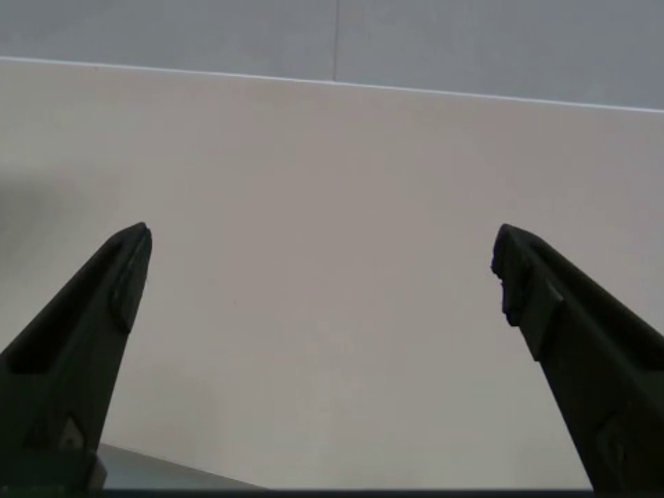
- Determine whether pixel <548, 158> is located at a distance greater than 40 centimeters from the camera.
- Yes
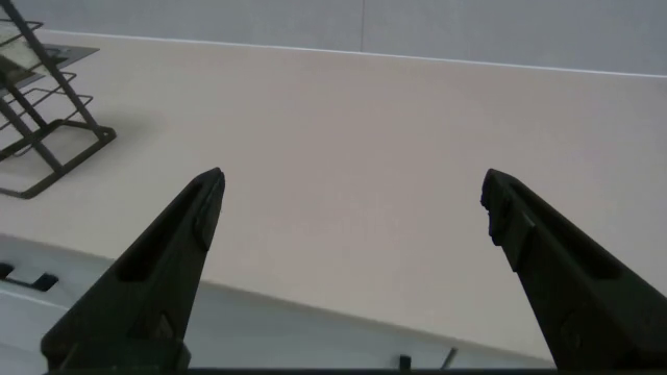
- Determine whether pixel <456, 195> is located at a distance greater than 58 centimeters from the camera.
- No
